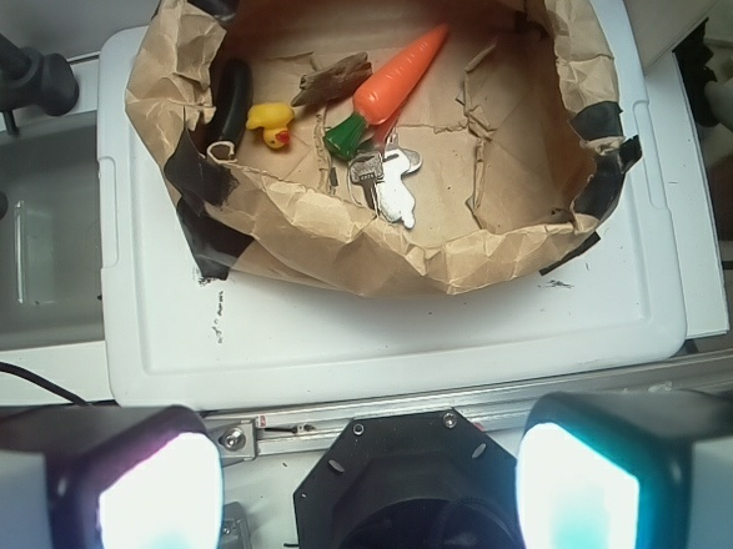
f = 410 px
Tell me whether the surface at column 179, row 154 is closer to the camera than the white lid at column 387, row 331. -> yes
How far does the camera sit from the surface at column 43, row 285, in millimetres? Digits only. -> 302
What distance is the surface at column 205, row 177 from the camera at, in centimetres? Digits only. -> 17.7
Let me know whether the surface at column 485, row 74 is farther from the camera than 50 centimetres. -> no
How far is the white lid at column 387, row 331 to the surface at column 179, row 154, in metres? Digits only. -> 0.170
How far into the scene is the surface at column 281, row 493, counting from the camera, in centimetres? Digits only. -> 27.7
